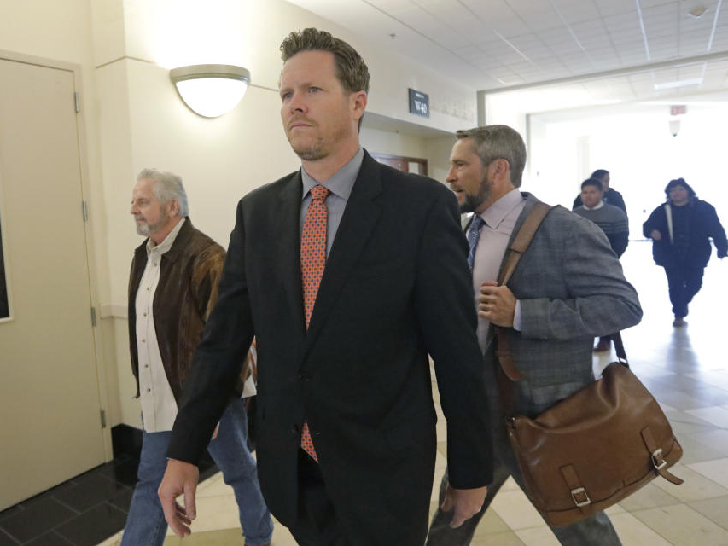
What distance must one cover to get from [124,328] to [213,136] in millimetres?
1429

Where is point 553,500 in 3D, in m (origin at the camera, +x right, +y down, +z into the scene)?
(0.51, 0.61, 1.44)

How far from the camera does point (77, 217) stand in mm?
3238

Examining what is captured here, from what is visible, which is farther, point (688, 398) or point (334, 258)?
point (688, 398)

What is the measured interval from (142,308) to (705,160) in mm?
17920

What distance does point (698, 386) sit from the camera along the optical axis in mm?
4370

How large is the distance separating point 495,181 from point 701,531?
1.93 metres

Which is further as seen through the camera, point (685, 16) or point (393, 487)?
point (685, 16)

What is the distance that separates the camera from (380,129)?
698 cm

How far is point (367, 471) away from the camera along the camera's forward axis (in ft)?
3.63

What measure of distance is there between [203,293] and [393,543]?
1.25m

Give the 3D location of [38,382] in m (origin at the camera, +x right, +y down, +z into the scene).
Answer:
(-1.85, 0.62, 3.06)

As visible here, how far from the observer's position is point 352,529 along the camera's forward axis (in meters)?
1.10

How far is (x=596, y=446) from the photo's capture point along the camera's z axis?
145 centimetres

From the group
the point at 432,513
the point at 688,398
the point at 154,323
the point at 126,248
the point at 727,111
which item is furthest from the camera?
the point at 727,111

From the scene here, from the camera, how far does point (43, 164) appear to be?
305 centimetres

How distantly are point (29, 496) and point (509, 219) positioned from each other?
9.97ft

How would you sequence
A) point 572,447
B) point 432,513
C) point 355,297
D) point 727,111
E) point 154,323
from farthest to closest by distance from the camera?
point 727,111
point 432,513
point 154,323
point 572,447
point 355,297

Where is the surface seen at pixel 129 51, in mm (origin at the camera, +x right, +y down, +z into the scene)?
(-1374, -1297, 3155)

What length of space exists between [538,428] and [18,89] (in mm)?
3096

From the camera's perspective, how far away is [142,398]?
2.08 m

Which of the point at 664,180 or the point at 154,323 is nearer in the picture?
the point at 154,323

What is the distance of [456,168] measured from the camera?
1.82 meters
